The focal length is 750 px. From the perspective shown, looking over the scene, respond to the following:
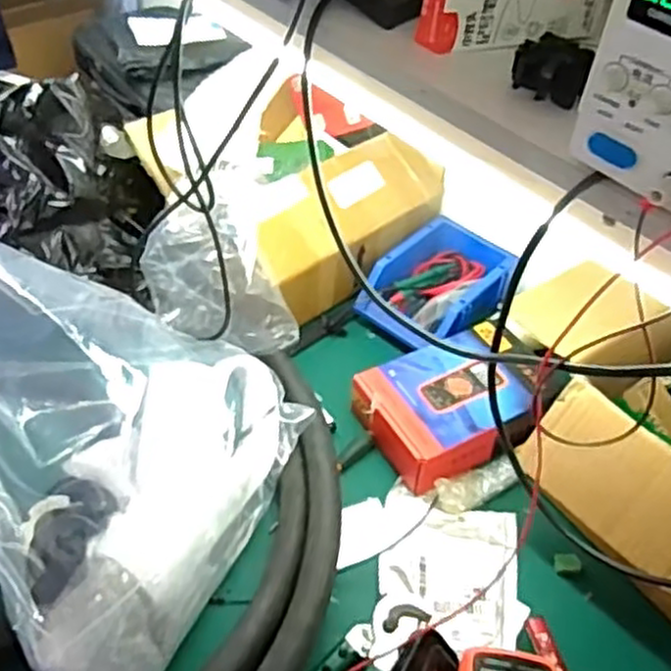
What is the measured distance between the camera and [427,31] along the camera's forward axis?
1.812 ft

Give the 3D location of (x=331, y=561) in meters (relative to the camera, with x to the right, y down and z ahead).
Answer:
(-0.003, 0.200, 0.679)

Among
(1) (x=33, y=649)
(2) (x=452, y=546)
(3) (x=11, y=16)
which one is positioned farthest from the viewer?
(3) (x=11, y=16)

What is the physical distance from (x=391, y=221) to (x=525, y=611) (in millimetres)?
467

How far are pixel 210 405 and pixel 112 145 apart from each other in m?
0.555

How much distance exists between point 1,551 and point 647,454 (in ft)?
1.675

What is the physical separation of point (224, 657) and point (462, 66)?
508mm

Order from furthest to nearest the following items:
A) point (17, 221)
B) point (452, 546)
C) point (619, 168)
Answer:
1. point (17, 221)
2. point (452, 546)
3. point (619, 168)

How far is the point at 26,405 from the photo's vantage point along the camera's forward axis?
29.32 inches

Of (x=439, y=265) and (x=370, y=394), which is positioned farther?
(x=439, y=265)

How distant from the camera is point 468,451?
780mm

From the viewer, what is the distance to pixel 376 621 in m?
0.672

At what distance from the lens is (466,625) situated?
68.6 cm

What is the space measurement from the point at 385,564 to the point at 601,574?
0.689 ft

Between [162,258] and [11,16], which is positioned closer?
[162,258]

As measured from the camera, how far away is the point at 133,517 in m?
0.658

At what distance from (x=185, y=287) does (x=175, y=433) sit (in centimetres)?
18.5

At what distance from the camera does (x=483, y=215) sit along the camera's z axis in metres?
0.964

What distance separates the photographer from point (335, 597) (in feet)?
2.295

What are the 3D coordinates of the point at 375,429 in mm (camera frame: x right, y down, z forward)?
(44, 100, 809)

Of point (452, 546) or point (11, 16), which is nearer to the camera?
point (452, 546)

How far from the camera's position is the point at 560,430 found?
670 millimetres

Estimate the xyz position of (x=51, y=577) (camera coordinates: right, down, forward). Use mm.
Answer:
(-211, 179, 576)
